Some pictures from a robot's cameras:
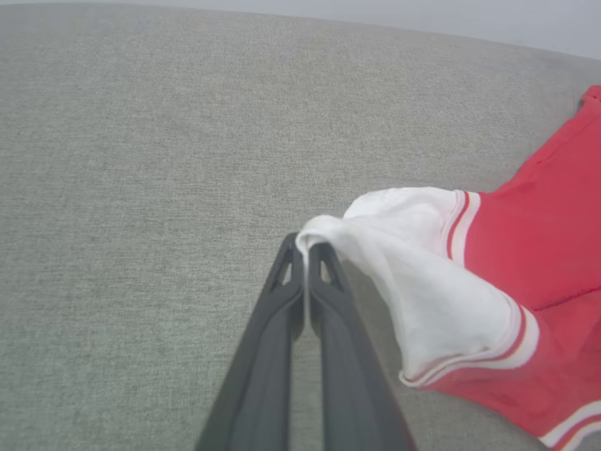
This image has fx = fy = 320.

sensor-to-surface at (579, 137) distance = 10 inches.
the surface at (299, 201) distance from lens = 8 inches.
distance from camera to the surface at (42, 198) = 7 inches.
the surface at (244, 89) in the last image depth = 10 inches.
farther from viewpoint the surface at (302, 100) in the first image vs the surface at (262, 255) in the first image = The surface at (302, 100) in the first image.
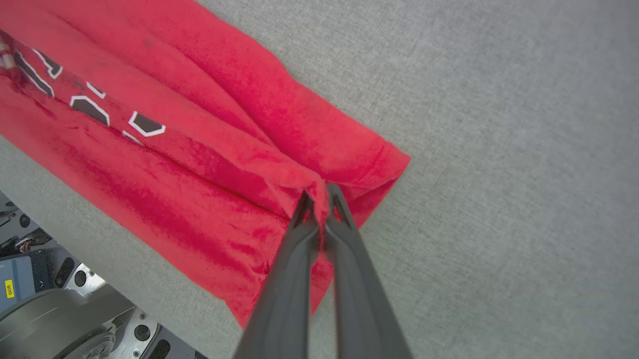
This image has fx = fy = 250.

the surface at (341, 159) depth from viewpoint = 6 inches.
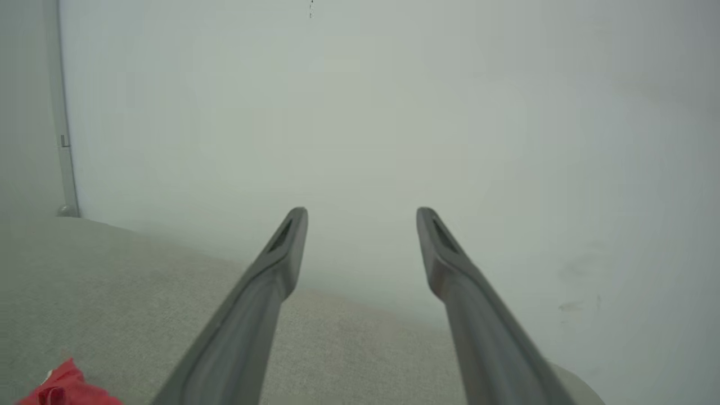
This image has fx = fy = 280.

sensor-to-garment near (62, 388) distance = 8 inches.
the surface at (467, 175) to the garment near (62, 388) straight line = 25 inches.
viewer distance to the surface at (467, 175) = 22 inches.
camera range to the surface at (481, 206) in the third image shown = 22 inches.
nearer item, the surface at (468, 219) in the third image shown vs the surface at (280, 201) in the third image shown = The surface at (468, 219) in the third image shown.
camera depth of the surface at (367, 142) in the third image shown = 24 inches.
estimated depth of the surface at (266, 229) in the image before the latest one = 6 inches.
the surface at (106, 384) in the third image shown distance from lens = 10 inches.
